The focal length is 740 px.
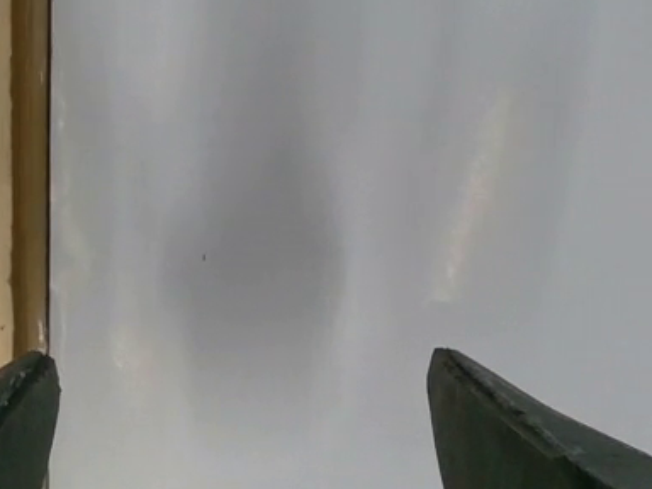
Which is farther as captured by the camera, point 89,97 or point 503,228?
point 503,228

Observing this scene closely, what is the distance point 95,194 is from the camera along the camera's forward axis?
0.185m

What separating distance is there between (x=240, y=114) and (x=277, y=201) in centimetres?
2.4

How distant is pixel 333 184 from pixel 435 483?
97 mm

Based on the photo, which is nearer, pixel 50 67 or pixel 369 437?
pixel 50 67

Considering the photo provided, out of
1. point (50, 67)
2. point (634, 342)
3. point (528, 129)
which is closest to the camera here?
point (50, 67)

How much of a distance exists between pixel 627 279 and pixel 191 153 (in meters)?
0.125

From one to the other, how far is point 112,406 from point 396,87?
0.116m

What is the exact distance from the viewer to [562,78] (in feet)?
0.634

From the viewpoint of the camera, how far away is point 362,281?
201mm

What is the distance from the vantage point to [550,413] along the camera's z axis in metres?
0.112

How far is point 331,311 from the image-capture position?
0.664 feet

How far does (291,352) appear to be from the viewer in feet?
0.670

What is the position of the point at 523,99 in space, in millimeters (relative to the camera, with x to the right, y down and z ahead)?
(50, -37, 193)

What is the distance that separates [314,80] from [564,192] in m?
0.073

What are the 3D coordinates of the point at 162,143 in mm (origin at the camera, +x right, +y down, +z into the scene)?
(-42, -26, 184)

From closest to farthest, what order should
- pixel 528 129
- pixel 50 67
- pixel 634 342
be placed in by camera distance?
1. pixel 50 67
2. pixel 528 129
3. pixel 634 342

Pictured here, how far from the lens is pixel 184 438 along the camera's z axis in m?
0.207

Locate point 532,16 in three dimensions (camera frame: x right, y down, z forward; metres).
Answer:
(0.051, -0.057, 0.188)

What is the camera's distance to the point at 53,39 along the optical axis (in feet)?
0.569

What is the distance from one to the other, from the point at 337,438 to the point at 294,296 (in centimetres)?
4.6

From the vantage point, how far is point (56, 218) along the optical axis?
0.185 metres

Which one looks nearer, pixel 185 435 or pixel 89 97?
pixel 89 97
